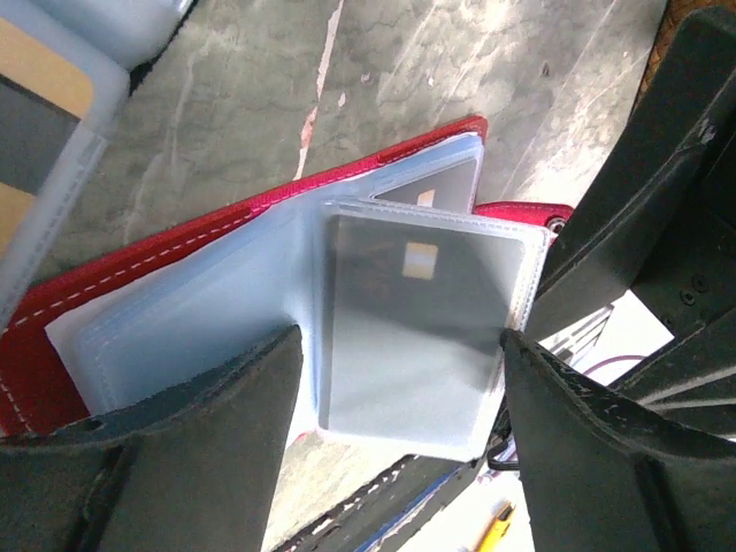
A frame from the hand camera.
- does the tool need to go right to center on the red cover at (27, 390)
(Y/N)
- N
